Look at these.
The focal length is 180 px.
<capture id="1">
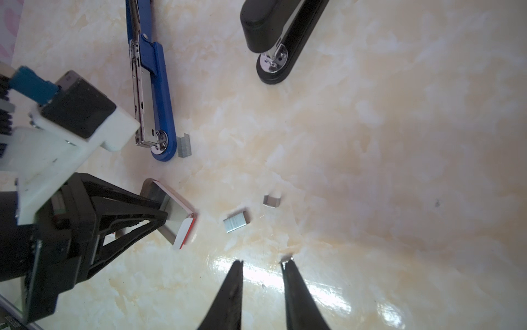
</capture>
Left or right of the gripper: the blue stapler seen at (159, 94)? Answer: Left.
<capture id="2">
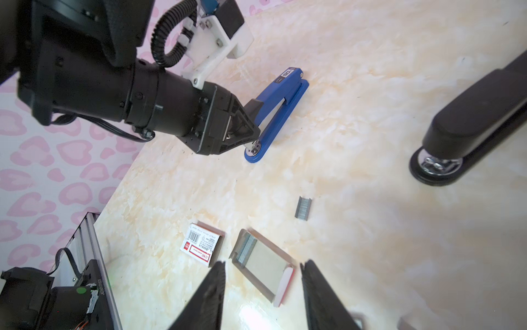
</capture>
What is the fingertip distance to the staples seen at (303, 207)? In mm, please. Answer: About 136 mm.
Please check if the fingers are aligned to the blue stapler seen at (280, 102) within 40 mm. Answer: No.
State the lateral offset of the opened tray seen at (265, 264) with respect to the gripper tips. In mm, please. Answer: Right: 6 mm.
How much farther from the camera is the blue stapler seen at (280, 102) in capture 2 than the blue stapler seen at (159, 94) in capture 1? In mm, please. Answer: 42 mm.
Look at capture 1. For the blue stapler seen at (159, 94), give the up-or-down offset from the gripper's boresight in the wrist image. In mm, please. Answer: Up: 58 mm.
